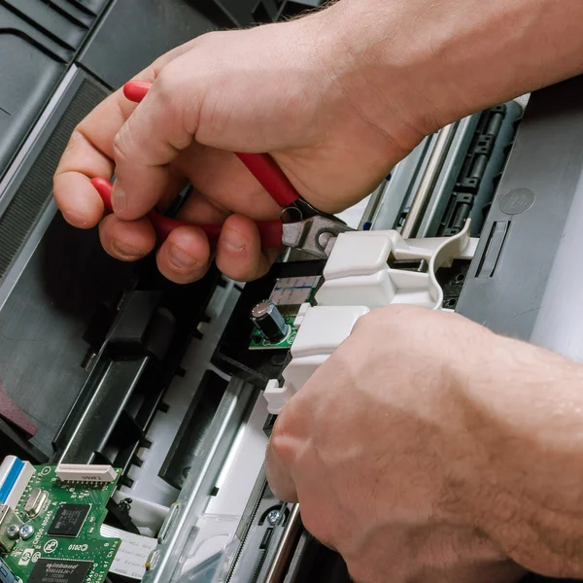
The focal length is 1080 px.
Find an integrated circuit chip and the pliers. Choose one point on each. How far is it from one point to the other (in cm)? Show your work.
Integrated circuit chip: at (68, 520), depth ≈ 48.2 cm
Pliers: at (276, 185), depth ≈ 48.5 cm
Difference across the image ≈ 17.6 cm
Depth difference = 48.5 − 48.2 = 0.3 cm
Total distance = √(difference across the image² + depth difference²) = √(17.6² + 0.3²) = 17.6 cm
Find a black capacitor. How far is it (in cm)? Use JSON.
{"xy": [269, 321], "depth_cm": 46.2}
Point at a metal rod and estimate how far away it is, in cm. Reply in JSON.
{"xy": [428, 181], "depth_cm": 48.4}
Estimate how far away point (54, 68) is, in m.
0.522
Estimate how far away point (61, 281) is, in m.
0.512
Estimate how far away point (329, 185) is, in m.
0.477
